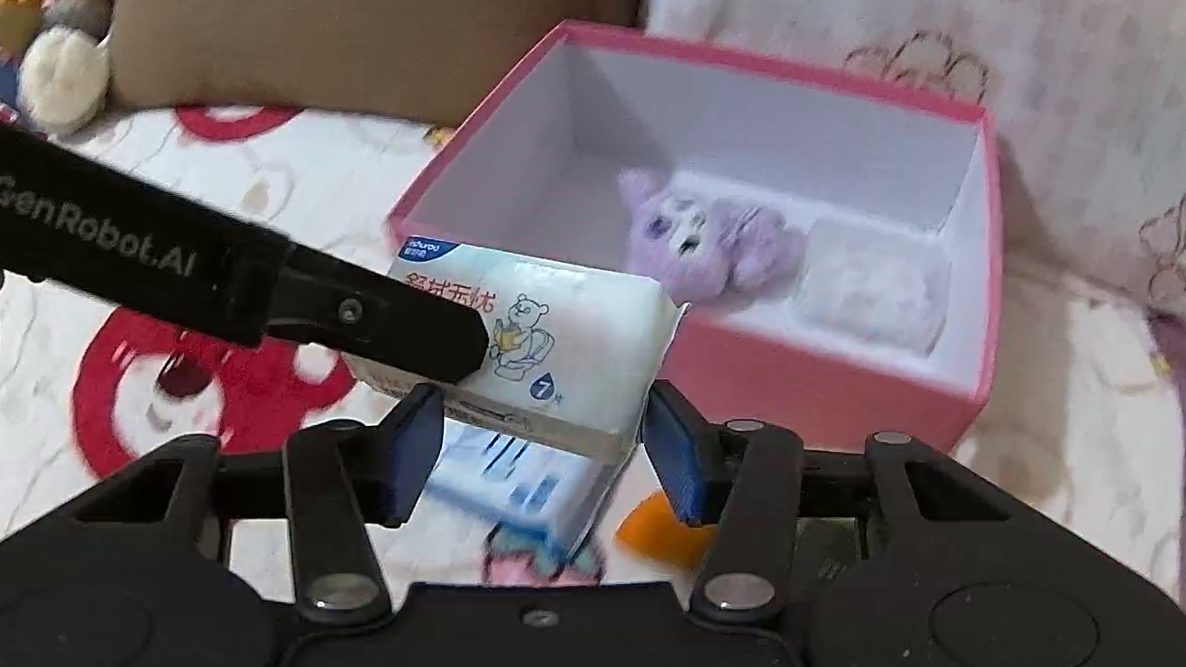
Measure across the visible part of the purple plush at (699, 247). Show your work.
Real size ≈ 10.2 cm
Edges: (630, 227), (790, 275)
Size in the image = sqrt((790 - 630)^2 + (275 - 227)^2) = 167 px
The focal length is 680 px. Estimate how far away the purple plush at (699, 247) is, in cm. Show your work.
Distance from the camera = focal length * real size / size in the image = 680 * 10.2 / 167 = 41.5 cm
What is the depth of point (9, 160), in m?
0.07
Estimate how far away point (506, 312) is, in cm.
14.8
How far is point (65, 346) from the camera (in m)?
0.43
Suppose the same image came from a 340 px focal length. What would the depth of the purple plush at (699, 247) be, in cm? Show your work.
Distance from the camera = focal length * real size / size in the image = 340 * 10.2 / 167 = 20.8 cm
